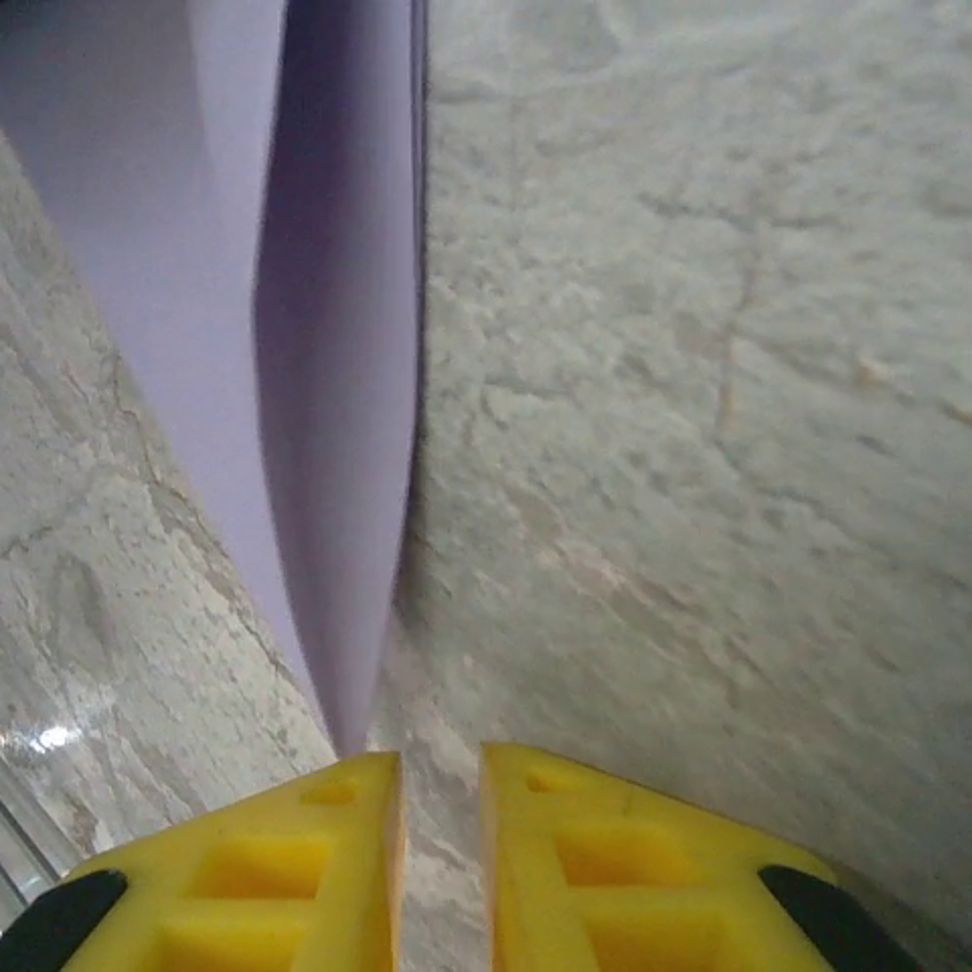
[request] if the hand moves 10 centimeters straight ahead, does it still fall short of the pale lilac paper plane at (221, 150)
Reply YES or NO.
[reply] NO
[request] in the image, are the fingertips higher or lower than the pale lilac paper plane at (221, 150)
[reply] lower
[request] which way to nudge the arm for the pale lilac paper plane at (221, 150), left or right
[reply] left
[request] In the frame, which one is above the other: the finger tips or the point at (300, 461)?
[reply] the point at (300, 461)
